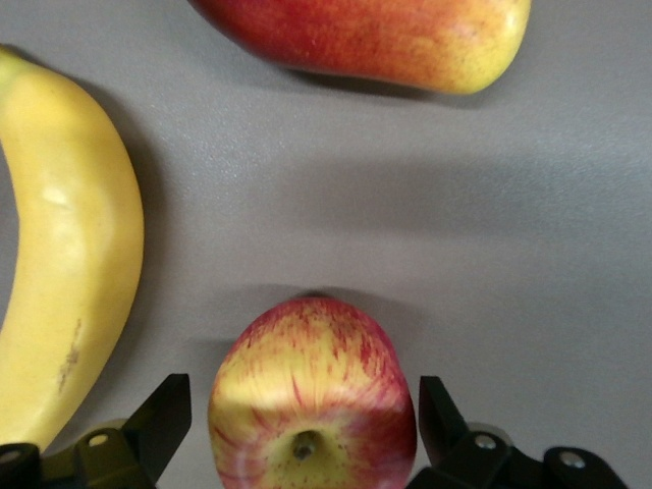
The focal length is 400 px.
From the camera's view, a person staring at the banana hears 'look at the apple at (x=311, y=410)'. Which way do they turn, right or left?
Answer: right
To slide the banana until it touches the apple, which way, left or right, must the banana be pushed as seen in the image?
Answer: right
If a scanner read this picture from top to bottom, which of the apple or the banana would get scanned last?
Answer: the apple
